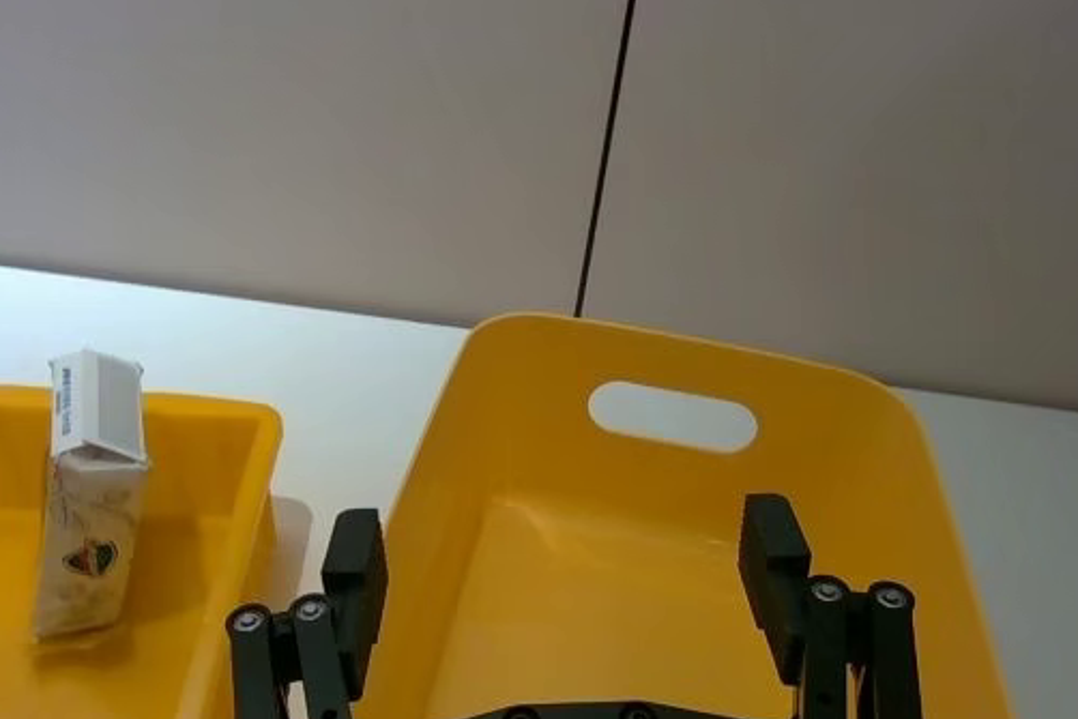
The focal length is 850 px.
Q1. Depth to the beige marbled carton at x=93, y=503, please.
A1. 31.8 cm

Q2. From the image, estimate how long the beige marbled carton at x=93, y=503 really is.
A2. 12.2 cm

